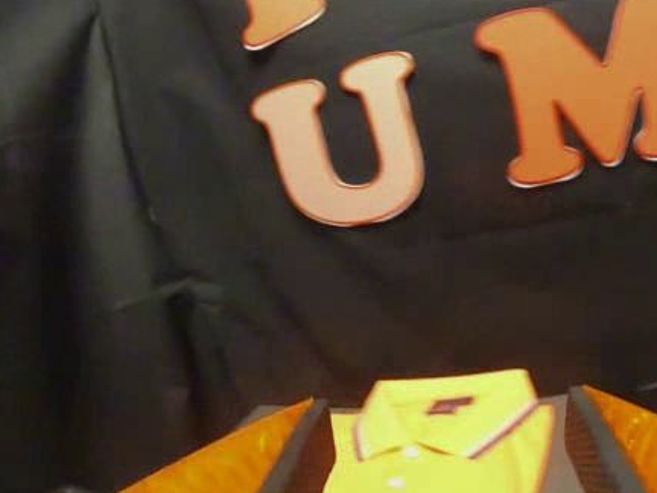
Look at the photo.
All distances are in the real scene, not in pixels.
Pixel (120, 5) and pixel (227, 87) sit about 37.0 cm from each other.
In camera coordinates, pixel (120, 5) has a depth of 88.9 cm.
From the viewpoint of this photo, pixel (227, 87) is 90.1 cm away.
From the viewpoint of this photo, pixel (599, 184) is 69.1 cm away.
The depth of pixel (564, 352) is 80.3 cm.
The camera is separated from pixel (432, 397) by 48.8 cm.
